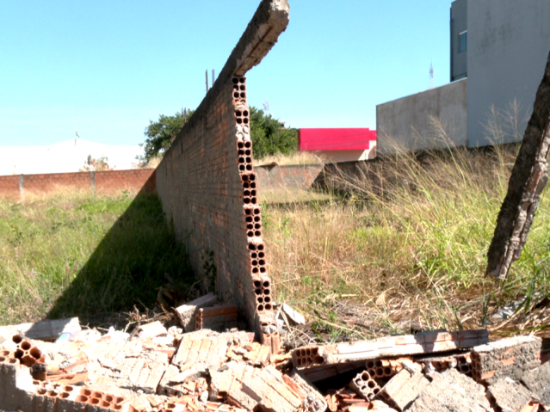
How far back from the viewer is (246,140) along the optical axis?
4474mm

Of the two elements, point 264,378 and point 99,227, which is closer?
point 264,378

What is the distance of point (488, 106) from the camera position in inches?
615

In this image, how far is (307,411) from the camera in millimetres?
3470

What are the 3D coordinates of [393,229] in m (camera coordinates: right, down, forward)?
(1.42, 0.28, 6.42)

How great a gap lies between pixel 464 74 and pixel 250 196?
20446mm

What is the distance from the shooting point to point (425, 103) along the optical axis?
20368 mm

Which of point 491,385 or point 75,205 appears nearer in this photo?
point 491,385

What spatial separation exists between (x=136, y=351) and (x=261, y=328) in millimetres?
993

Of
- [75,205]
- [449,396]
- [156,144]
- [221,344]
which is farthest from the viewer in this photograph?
[156,144]

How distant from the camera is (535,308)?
14.5 ft

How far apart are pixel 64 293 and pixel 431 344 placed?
16.0 feet

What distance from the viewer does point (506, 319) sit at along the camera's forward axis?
434cm

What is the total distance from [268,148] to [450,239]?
27.2 metres

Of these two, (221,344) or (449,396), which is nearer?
(449,396)

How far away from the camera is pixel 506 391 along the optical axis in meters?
3.34

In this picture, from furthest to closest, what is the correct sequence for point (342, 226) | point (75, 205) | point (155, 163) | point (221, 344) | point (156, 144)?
point (156, 144)
point (155, 163)
point (75, 205)
point (342, 226)
point (221, 344)

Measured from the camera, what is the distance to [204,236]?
6.80 m

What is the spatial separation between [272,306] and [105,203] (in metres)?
14.2

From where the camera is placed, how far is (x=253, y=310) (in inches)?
174

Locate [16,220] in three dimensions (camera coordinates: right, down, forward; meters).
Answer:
(-6.07, 0.36, 13.75)

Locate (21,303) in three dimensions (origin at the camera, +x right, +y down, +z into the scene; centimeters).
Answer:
(-292, 114, 669)

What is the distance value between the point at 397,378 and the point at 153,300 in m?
3.90
